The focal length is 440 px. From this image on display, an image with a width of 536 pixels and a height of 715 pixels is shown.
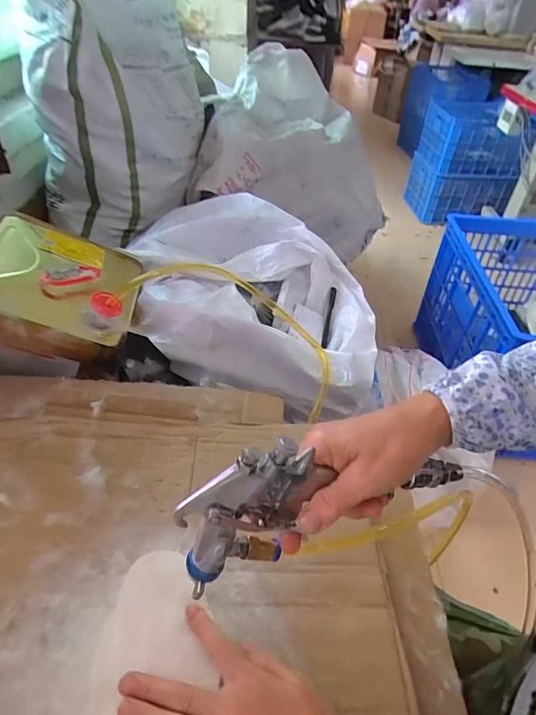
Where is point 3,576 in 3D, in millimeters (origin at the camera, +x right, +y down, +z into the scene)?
(-236, 195, 393)

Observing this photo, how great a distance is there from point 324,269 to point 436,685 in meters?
0.62

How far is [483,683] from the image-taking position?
43.2cm

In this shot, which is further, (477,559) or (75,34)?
(477,559)

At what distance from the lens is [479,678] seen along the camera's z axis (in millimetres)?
439

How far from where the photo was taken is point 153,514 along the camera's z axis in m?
0.46

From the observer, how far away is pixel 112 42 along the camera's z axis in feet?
2.68

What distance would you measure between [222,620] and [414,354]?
1122 millimetres

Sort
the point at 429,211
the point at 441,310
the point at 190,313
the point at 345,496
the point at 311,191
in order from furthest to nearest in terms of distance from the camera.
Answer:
the point at 429,211 > the point at 441,310 > the point at 311,191 > the point at 190,313 > the point at 345,496

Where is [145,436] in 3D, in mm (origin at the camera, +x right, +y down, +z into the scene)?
(-146, 94, 525)

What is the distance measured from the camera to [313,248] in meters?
0.82

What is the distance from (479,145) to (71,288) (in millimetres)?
2341

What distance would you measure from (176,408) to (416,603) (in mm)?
341

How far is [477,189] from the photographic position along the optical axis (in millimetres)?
2458

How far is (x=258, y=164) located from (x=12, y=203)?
547mm

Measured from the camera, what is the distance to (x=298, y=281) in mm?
822

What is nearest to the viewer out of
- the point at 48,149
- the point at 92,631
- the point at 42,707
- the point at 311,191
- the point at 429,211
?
the point at 42,707

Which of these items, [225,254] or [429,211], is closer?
[225,254]

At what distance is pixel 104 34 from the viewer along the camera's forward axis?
31.47 inches

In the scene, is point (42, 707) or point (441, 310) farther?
point (441, 310)

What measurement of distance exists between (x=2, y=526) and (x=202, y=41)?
2192mm

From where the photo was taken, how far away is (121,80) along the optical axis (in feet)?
2.68

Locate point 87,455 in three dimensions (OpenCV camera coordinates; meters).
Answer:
(-0.201, 0.109, 0.490)
